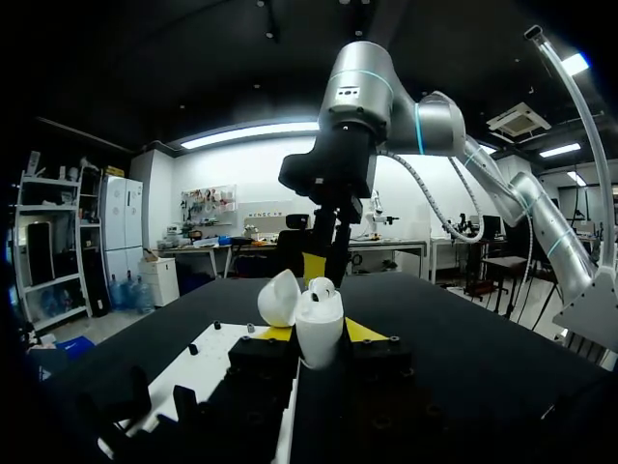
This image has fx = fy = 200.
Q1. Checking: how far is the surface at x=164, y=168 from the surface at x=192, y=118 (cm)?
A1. 109.9 cm

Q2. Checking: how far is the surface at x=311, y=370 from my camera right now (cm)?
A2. 20.3 cm

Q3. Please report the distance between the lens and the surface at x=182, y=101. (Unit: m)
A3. 2.168 m

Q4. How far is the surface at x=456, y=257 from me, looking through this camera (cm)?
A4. 308.2 cm

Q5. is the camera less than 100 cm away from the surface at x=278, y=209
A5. Nope

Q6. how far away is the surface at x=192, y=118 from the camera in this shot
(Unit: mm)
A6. 2469 mm

